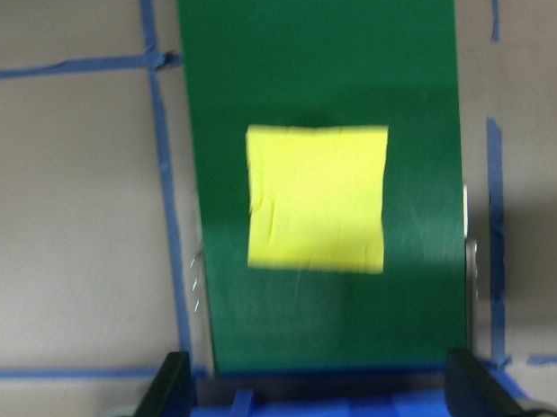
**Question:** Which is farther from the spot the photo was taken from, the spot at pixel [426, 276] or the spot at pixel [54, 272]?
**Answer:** The more distant is the spot at pixel [54, 272].

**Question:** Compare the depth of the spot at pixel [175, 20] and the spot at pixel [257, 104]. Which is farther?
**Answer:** the spot at pixel [175, 20]

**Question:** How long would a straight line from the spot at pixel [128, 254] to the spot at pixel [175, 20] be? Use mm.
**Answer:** Best guess: 177 mm.

